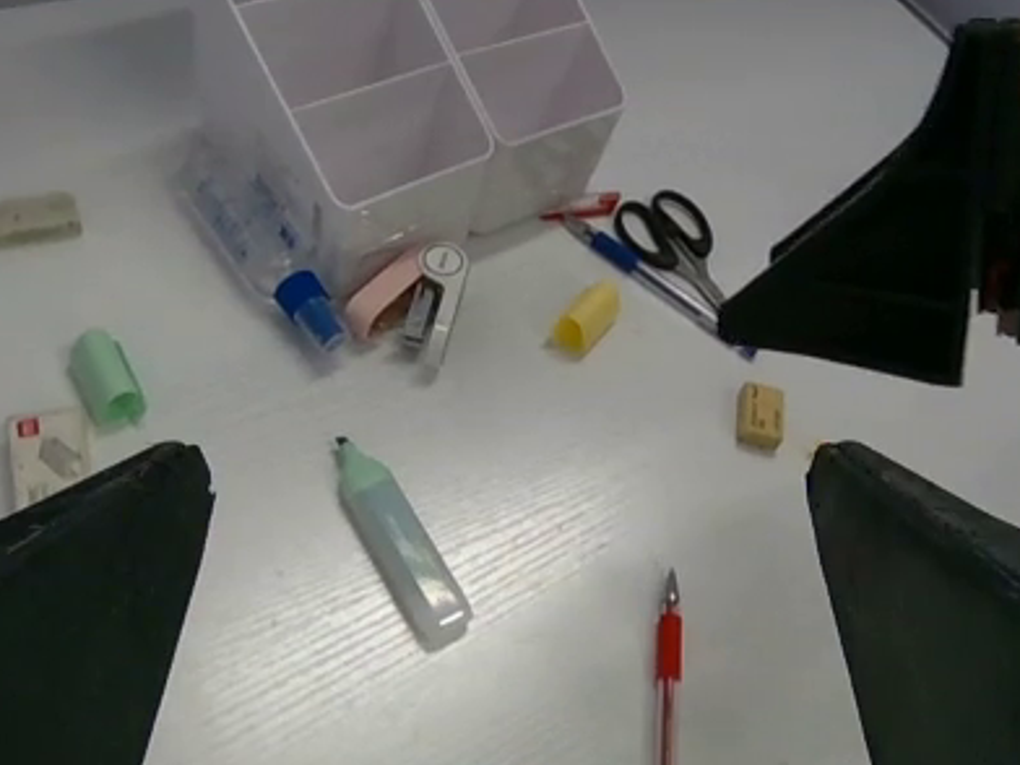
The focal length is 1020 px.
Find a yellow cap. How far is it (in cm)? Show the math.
Pixel: (594, 310)
Opposite edges: (565, 349), (613, 285)
Apparent size = √((613 - 565)² + (349 - 285)²) = 80 px
Actual size ≈ 4.5 cm
Depth = focal length × actual size / apparent size = 1020 × 4.5 / 80 = 57.4 cm
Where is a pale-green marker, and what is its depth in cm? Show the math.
Pixel: (396, 542)
Opposite edges: (336, 440), (454, 639)
Apparent size = √((454 - 336)² + (639 - 440)²) = 231 px
Actual size ≈ 10.5 cm
Depth = focal length × actual size / apparent size = 1020 × 10.5 / 231 = 46.4 cm
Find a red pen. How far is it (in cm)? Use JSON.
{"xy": [670, 633], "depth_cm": 45.0}
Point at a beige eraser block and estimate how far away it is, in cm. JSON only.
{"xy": [761, 402], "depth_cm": 53.8}
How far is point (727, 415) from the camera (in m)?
0.54
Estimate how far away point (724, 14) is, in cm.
76.7
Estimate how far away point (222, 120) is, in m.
0.52
